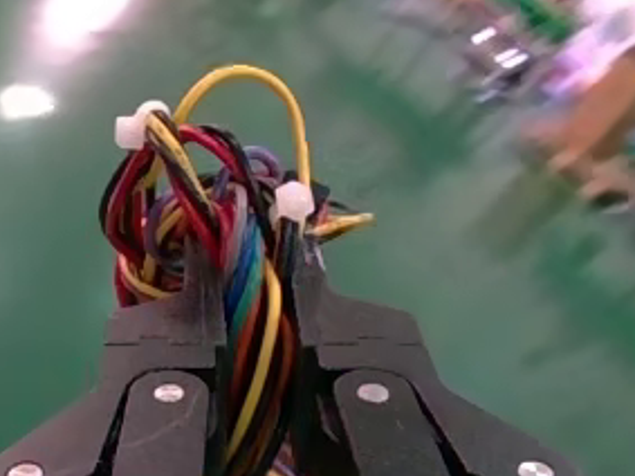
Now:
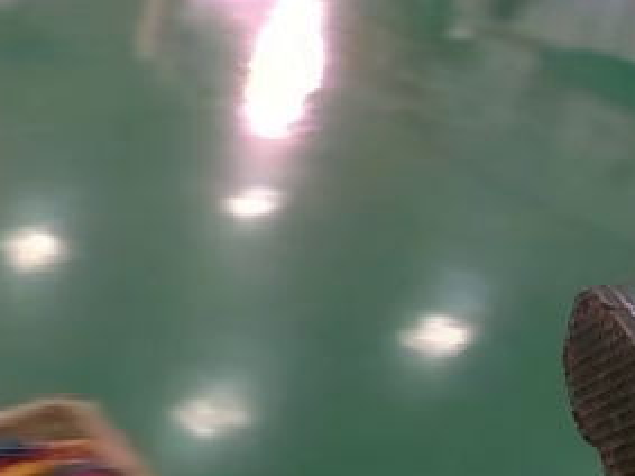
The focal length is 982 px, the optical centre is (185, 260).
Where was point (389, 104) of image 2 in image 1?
[180, 64]
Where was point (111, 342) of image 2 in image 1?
out of view
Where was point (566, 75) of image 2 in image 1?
[345, 89]
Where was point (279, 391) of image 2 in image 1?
out of view
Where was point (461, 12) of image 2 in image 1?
out of view
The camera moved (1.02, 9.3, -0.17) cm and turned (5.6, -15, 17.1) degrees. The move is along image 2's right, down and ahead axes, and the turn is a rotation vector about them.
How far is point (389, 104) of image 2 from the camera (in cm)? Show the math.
Same point in image 1: (180, 64)
Lens distortion: small
With the camera's turn undone = (180, 64) rotated by (-5.6, 15, -17.1) degrees = (392, 129)
Shift in y = 129 - 104 = 25 px
Pixels from centre = 129 - 260 = -131 px
Depth = (focal length × move down - pixels from centre × move ahead) / shift = (982 × 9.3 - (-131) × (-0.17)) / 25 = (9132.6 - 22.27) / 25 = 9110.33 / 25 = 364.4 cm
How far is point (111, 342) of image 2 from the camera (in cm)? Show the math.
Same point in image 1: out of view, so can't triangulate
Estimated depth ≈ 206.1 cm
